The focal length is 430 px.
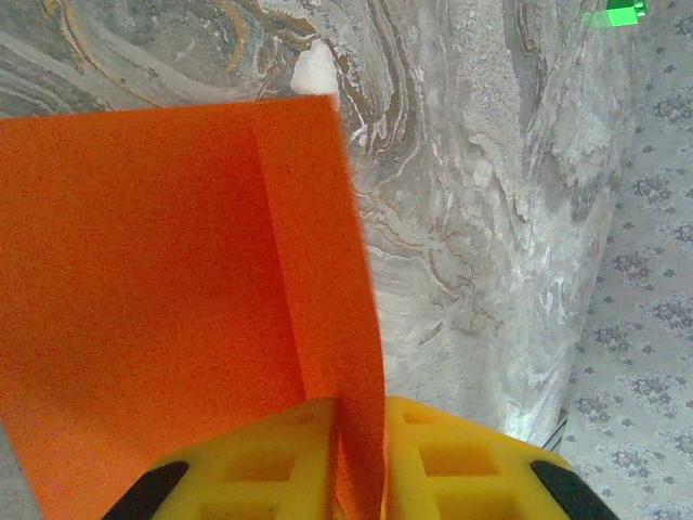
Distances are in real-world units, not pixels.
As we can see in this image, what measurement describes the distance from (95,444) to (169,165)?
0.069 m

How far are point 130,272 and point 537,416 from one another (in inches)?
20.40

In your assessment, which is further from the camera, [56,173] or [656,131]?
[656,131]

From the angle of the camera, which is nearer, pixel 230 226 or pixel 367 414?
pixel 367 414

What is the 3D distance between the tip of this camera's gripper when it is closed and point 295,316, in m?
0.050

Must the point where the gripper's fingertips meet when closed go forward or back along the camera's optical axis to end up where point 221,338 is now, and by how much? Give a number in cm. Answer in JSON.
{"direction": "forward", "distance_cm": 2.6}

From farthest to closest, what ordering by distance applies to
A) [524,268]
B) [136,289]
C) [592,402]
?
1. [592,402]
2. [524,268]
3. [136,289]

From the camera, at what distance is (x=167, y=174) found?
0.098m

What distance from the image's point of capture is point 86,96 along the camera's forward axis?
0.085 meters

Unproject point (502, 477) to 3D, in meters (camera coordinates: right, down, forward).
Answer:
(0.022, 0.031, 0.060)

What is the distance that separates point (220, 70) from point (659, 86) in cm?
70.9

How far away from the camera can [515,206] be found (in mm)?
285

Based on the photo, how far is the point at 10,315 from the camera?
8.2 cm

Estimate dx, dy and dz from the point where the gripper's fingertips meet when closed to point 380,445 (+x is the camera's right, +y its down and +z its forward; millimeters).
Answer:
(4, -3, -19)

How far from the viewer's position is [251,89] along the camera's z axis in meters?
0.113

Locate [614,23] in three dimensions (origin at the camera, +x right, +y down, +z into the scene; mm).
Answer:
(225, -203, 359)

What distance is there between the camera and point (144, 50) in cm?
9.1

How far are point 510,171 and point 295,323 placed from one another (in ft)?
0.619

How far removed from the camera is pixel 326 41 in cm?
12.9

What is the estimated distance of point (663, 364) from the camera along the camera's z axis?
597 millimetres

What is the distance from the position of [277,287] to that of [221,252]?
0.075ft

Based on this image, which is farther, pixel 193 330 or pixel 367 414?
pixel 193 330

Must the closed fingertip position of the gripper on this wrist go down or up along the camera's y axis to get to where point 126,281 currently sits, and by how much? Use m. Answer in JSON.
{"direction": "up", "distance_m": 0.030}

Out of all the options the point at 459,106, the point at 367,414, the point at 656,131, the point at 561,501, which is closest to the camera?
the point at 561,501

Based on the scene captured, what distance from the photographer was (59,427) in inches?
3.66

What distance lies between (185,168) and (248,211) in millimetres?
20

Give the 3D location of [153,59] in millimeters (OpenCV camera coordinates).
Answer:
(-44, -44, 93)
